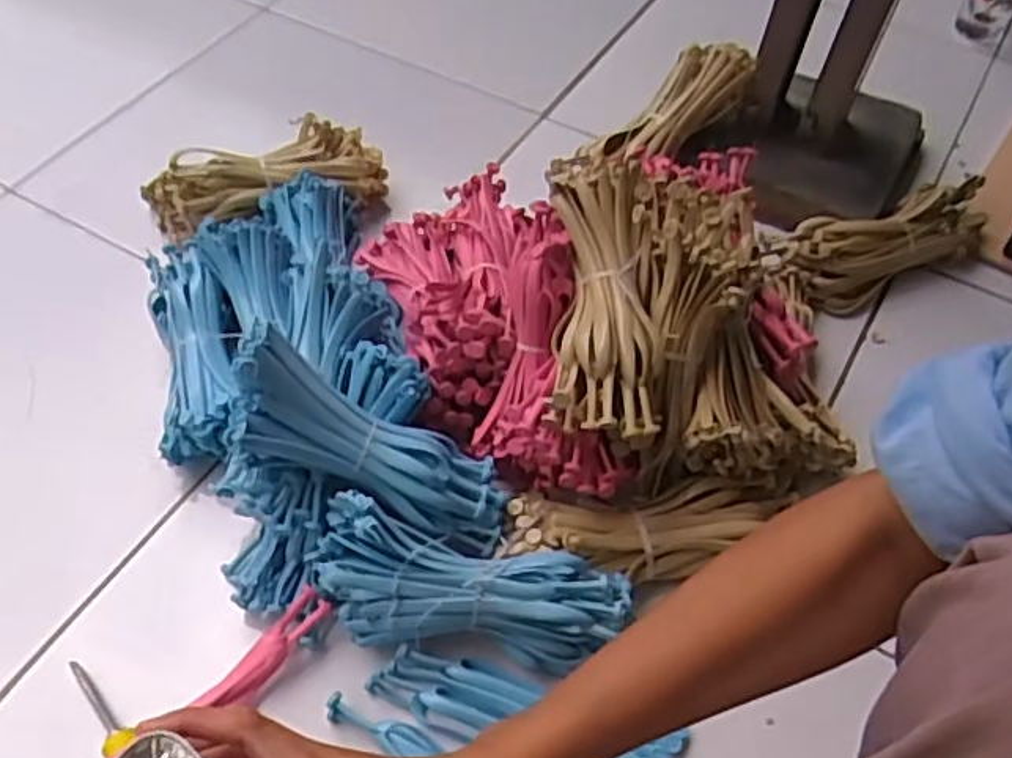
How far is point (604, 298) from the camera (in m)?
0.612
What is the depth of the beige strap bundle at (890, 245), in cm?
82.9
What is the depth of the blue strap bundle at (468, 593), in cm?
59.2
